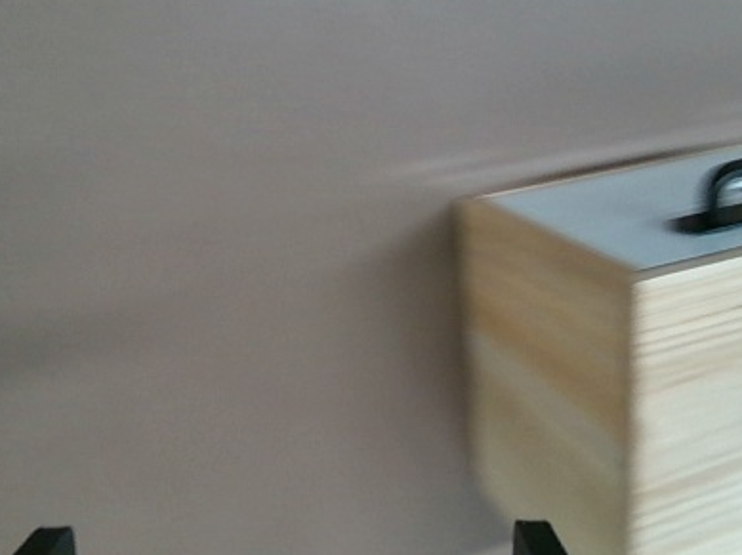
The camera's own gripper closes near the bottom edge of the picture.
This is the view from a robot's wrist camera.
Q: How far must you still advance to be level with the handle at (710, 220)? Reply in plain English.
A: Only counting the approach direction, the handle at (710, 220) is forward of the fingertip plane by 257 mm.
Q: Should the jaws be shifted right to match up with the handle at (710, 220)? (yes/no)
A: yes
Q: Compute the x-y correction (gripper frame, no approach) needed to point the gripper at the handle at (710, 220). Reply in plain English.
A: The sideways and vertical offset from the gripper's axis to the handle at (710, 220) is 216 mm right and 61 mm up.
